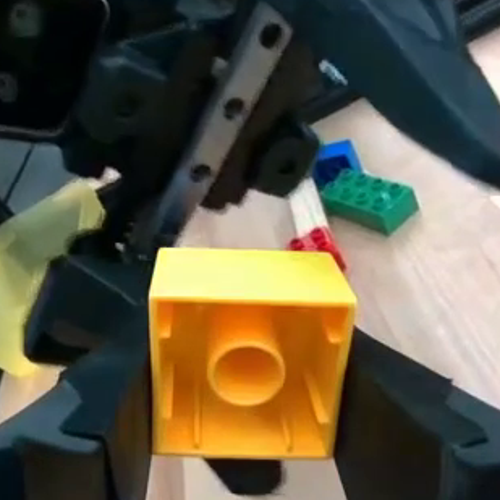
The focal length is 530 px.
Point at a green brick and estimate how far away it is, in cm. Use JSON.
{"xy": [374, 201], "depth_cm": 36.2}
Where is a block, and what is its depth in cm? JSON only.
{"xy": [251, 308], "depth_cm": 8.3}
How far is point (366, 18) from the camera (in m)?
0.08
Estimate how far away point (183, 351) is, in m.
0.09
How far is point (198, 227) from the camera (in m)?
0.49
